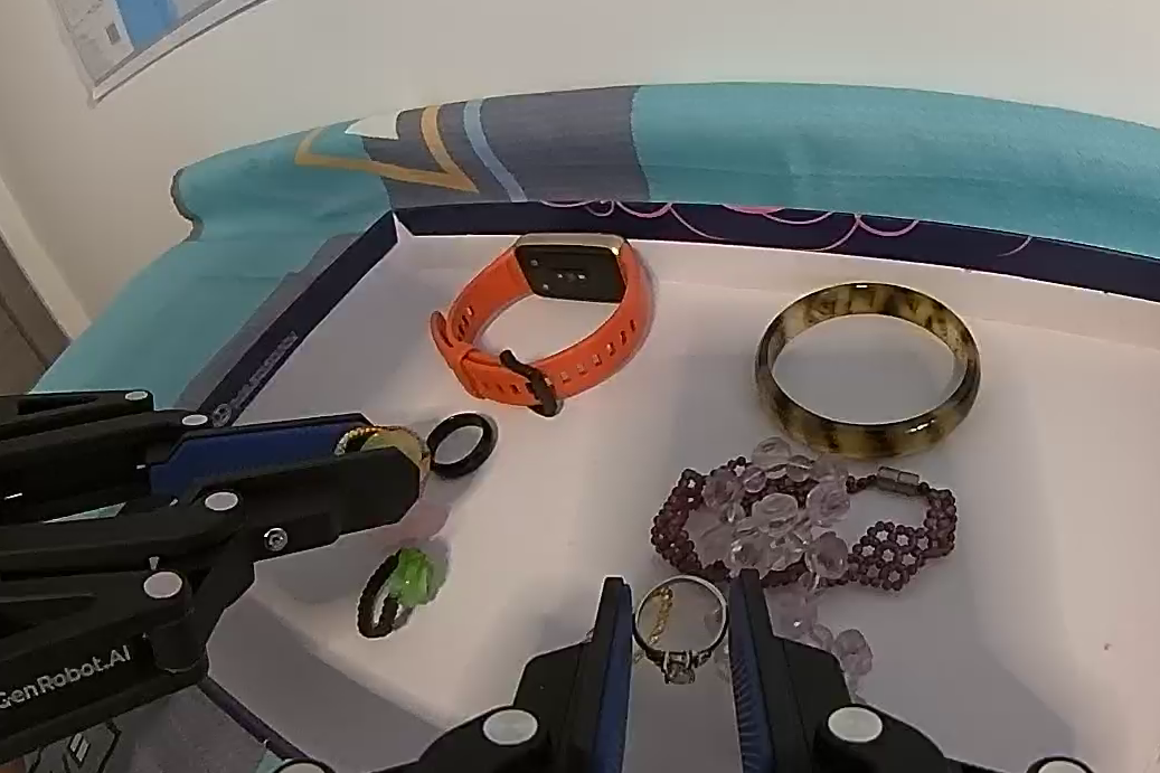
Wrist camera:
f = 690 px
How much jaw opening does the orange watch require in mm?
67
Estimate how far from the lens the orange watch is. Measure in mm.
222
